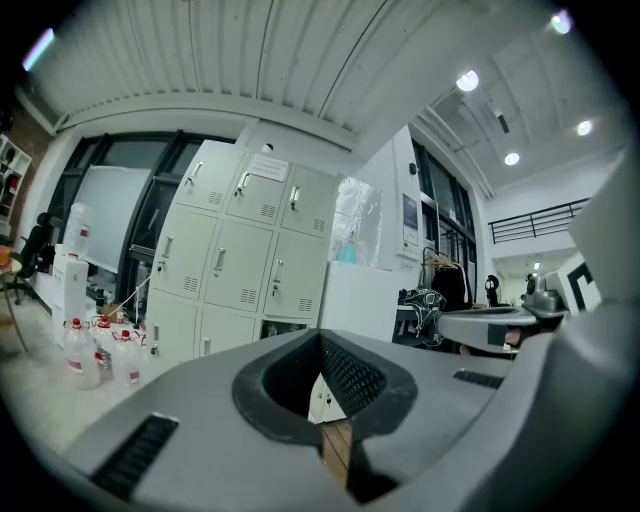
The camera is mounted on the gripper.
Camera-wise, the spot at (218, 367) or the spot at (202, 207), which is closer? the spot at (218, 367)
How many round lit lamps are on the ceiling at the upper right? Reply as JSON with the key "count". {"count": 4}
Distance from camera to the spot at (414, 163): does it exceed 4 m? no
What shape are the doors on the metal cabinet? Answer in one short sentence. The cabinet doors are rectangular.
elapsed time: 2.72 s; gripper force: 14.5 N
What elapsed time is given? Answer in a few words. 2.72 s
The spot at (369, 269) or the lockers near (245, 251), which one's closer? the lockers near (245, 251)
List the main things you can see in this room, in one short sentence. There are metal lockers, large plastic water bottles, windows, ceiling lights, a railing, a bundle of cables and grey equipment.
